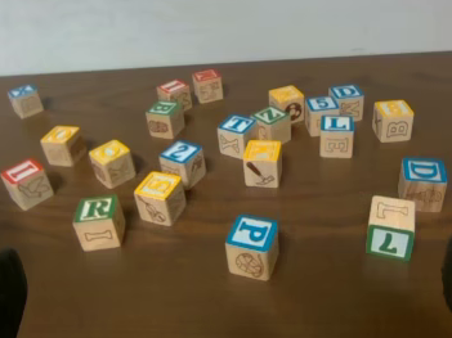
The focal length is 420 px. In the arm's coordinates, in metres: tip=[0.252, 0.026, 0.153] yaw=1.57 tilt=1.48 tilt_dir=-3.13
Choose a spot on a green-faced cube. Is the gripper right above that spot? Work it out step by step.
Green-faced cube: pixel (99, 213)
Where the gripper would land: below the image
Offset right in the image ~ -0.116 m
Offset up in the image ~ 0.178 m
Image right, in the arm's axes = (cos(yaw), sin(yaw)) = (cos(1.57), sin(1.57)) = (0.001, 1.000)
Image up, in the arm's axes = (-sin(yaw), cos(yaw)) = (-1.000, 0.001)
Move = offset right * image right + offset up * image up = -0.116 * (0.001, 1.000) + 0.178 * (-1.000, 0.001) = (-0.178, -0.116) m
Target = tip + move = (0.252, 0.026) + (-0.178, -0.116) = (0.074, -0.090) m
Distance to move = sqrt((-0.178)**2 + (-0.116)**2) = 0.212 m
Lined up (within 0.02 m)? 0.212 >= 0.02, so no
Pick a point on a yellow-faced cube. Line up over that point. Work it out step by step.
Yellow-faced cube: pixel (392, 111)
Where the gripper would land: below the image
Offset right in the image ~ 0.140 m
Offset up in the image ~ 0.297 m
Image right, in the arm's axes = (cos(yaw), sin(yaw)) = (cos(1.57), sin(1.57)) = (0.001, 1.000)
Image up, in the arm's axes = (-sin(yaw), cos(yaw)) = (-1.000, 0.001)
Move = offset right * image right + offset up * image up = 0.140 * (0.001, 1.000) + 0.297 * (-1.000, 0.001) = (-0.297, 0.140) m
Target = tip + move = (0.252, 0.026) + (-0.297, 0.140) = (-0.045, 0.166) m
Distance to move = sqrt((-0.297)**2 + 0.140**2) = 0.328 m
Lined up already (within 0.02 m)? 0.328 >= 0.02, so no
